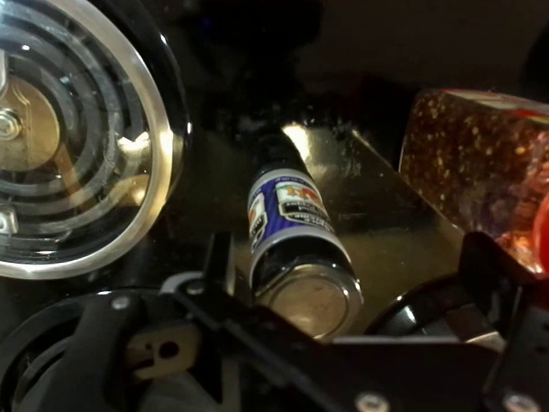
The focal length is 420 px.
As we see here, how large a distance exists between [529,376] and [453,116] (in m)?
0.15

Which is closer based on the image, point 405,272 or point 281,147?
point 281,147

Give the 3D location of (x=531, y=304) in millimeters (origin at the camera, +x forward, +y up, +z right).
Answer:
(104, -24, 63)

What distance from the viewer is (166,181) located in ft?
0.80

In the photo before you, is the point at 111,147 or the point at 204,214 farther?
the point at 204,214

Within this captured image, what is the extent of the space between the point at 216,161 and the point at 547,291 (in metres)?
0.19

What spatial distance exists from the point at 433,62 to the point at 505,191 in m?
0.12

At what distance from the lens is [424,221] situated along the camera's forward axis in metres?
0.29

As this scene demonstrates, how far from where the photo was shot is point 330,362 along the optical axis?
0.08 m

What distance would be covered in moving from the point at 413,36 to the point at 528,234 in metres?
0.14

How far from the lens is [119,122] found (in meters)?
0.23

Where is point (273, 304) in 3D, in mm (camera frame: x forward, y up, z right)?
(169, -40, 0)

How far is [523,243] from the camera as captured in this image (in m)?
0.14

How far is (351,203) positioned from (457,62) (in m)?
0.10

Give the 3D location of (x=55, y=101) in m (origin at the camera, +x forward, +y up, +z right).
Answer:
(0.224, 0.056, -0.118)

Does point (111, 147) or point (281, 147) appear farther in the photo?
point (281, 147)

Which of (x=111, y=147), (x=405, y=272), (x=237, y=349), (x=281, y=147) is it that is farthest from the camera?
(x=405, y=272)

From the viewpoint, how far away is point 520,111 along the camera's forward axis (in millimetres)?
168

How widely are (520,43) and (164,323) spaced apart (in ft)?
0.82

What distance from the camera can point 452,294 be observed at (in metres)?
0.30

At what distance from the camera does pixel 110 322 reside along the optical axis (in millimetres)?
98

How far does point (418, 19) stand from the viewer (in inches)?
9.25

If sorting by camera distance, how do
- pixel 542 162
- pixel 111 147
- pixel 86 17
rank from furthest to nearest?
pixel 111 147 > pixel 86 17 > pixel 542 162
